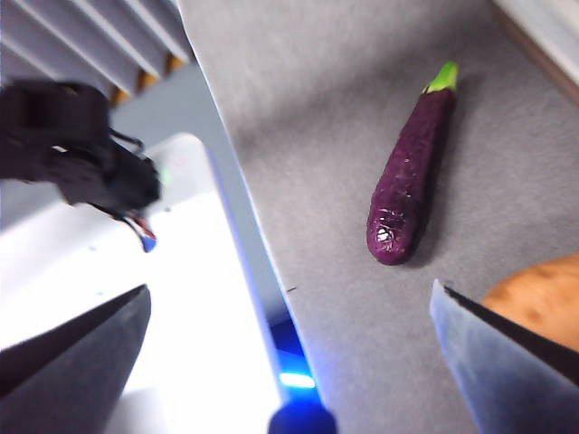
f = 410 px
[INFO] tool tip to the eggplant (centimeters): 19.7
